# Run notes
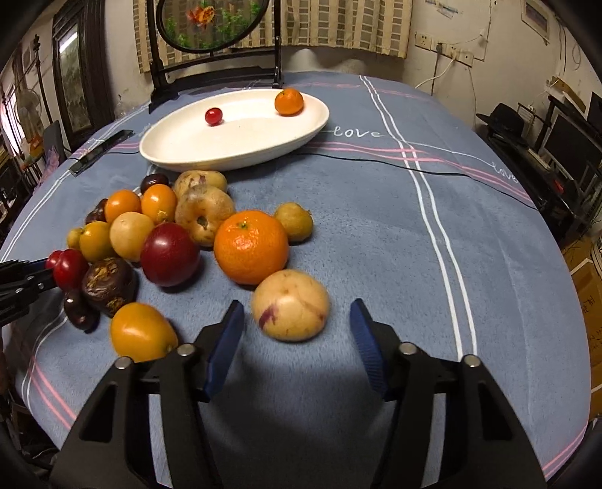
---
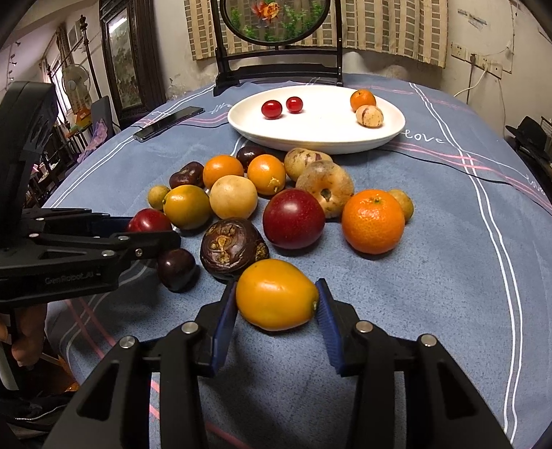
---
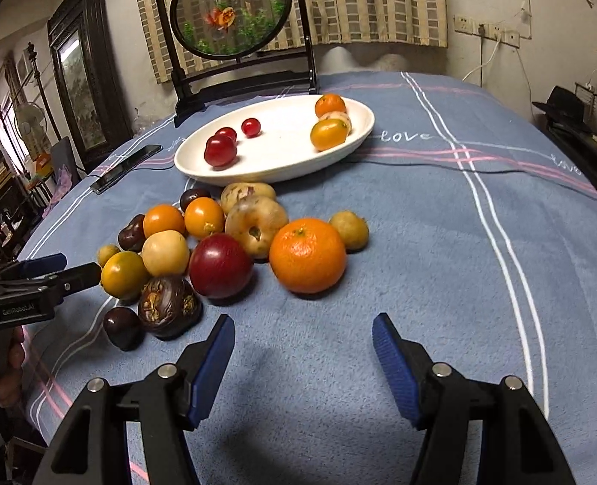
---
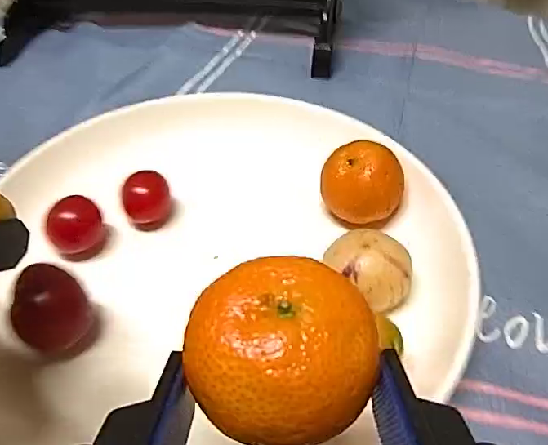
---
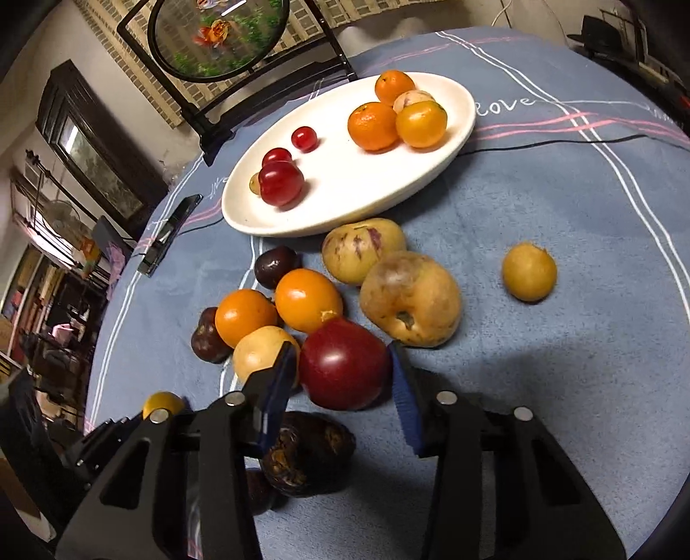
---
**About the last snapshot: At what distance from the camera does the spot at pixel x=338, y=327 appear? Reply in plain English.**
Measured from the camera, the spot at pixel x=338, y=327 is 107 millimetres away.

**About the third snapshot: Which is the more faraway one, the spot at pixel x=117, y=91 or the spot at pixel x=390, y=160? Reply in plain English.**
Between the spot at pixel x=390, y=160 and the spot at pixel x=117, y=91, the one that lies farther from the camera is the spot at pixel x=117, y=91.

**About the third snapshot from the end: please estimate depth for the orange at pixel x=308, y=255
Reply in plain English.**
The distance from the camera to the orange at pixel x=308, y=255 comes out to 141 millimetres.

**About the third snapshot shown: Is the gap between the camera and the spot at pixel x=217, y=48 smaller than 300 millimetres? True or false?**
false

